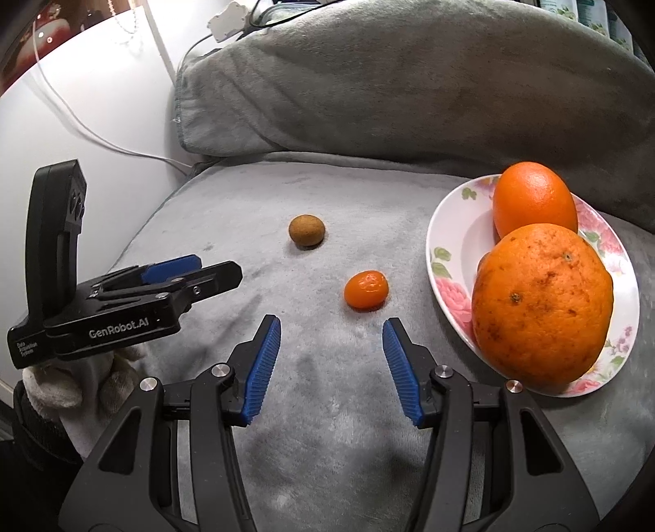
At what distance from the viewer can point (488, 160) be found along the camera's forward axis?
20.2 cm

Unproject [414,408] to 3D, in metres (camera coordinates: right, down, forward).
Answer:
(0.026, 0.047, 0.065)

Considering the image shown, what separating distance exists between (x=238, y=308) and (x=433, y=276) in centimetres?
14.5

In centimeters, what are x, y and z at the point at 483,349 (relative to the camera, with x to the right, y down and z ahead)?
(6.6, 3.9, 8.8)

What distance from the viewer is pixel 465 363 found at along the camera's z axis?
12.1cm

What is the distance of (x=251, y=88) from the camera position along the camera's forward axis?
26.2 centimetres

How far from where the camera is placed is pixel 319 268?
19.6 centimetres

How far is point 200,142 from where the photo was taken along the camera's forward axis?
1.103ft

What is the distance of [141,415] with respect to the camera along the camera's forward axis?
4.7 centimetres

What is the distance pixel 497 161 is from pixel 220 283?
0.885 ft

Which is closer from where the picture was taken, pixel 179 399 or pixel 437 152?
pixel 179 399

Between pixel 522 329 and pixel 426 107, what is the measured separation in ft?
0.68

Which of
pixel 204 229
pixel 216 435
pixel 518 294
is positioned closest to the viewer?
pixel 216 435

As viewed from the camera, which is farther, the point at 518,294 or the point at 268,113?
the point at 268,113

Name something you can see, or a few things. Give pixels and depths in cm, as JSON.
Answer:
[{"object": "larger speckled orange", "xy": [543, 301], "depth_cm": 6.2}, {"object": "smooth orange", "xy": [534, 199], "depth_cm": 11.3}, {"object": "floral plate", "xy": [450, 262], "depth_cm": 14.5}]

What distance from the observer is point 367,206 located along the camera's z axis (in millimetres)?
229

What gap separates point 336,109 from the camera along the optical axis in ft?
0.78

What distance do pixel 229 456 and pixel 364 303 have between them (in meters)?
0.12
